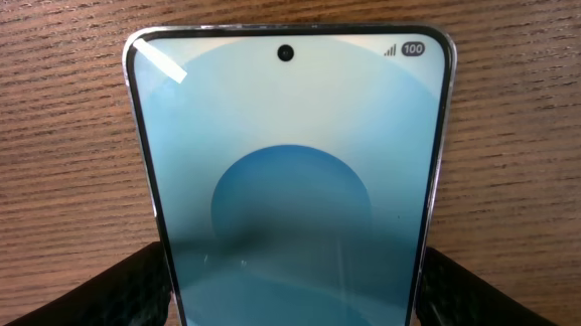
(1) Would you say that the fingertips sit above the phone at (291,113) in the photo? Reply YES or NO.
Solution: NO
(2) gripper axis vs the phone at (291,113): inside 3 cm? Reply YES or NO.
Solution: NO
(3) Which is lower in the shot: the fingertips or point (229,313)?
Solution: point (229,313)
